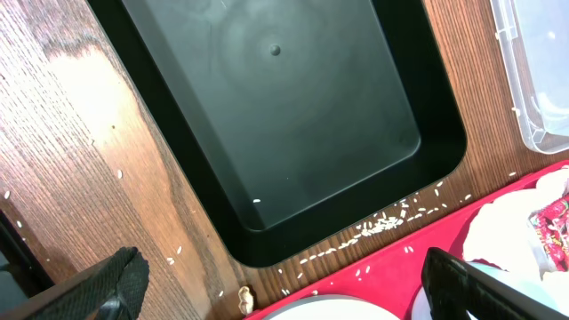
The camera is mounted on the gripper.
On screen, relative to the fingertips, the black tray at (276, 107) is higher.
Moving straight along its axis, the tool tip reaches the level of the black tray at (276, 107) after 0.147 m.
